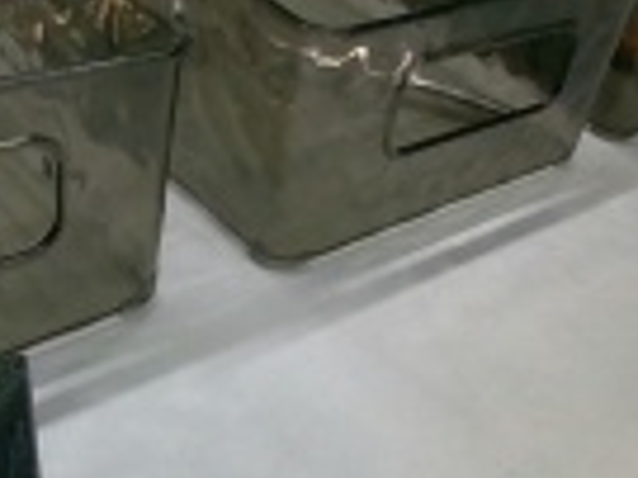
Along the viewing direction, how far away is the point at (427, 286), in metres? 0.310 meters
Less than 0.5 meters from the camera: is that where the point at (210, 404) is? (Y/N) Y
what is distance of the point at (560, 362) to the camera
(Unit: metres) 0.292 meters
Camera distance of the point at (493, 470), in metres? 0.253 meters
What's the straight distance from the point at (427, 286) over to the point at (304, 201), in metres? 0.048 meters
Checking: how far is the point at (210, 404) from the point at (493, 470), in metres? 0.073 meters
